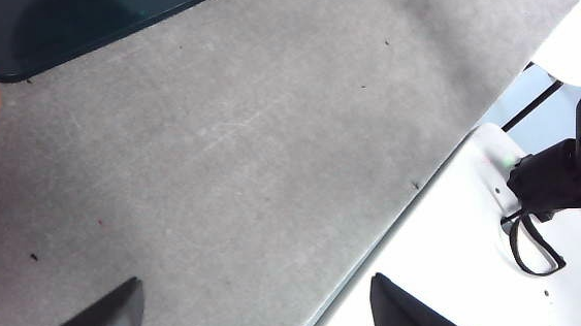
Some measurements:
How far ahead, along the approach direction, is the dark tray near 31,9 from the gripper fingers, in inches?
10.0in

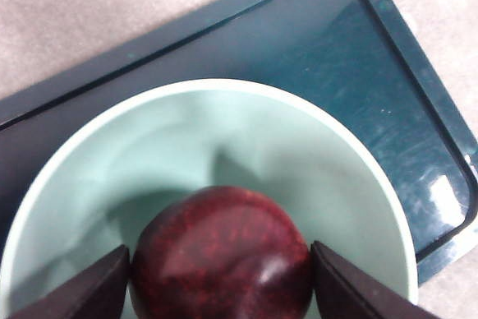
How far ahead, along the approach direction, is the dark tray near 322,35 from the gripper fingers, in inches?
3.7in

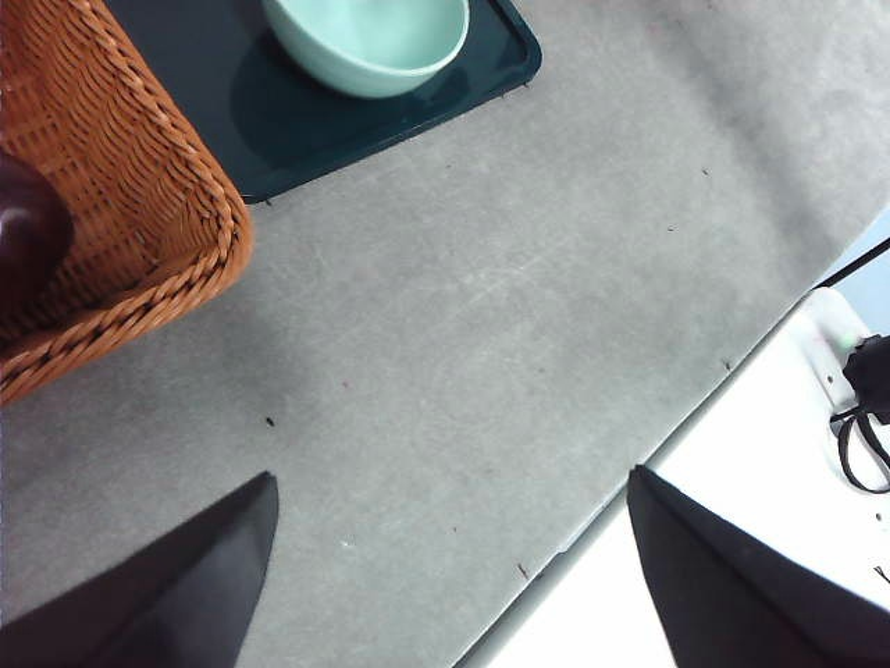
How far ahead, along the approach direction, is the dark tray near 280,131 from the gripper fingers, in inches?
10.9in

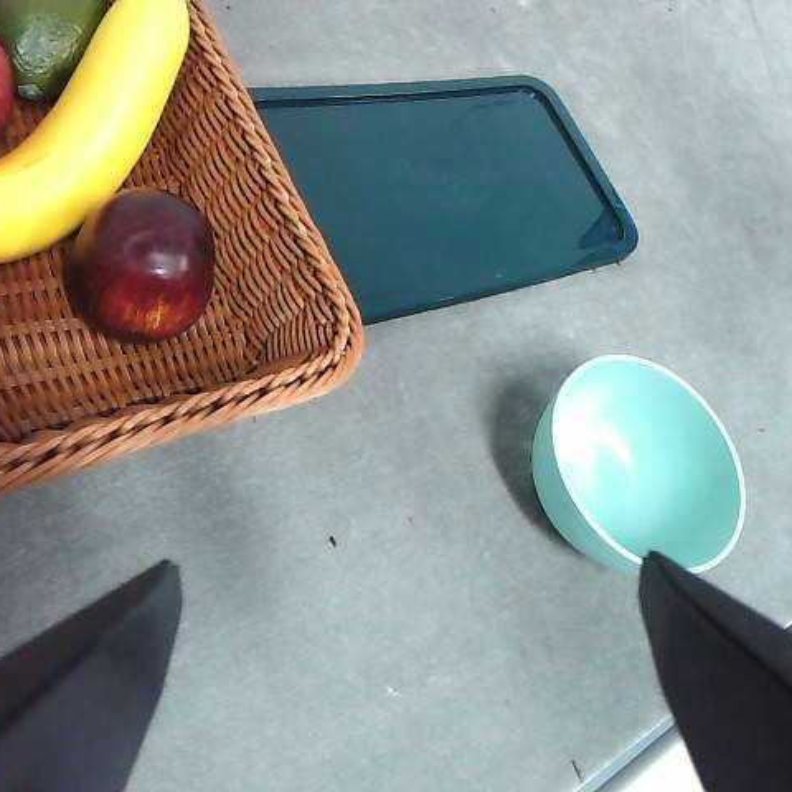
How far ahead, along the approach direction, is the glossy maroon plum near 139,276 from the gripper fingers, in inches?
7.8in

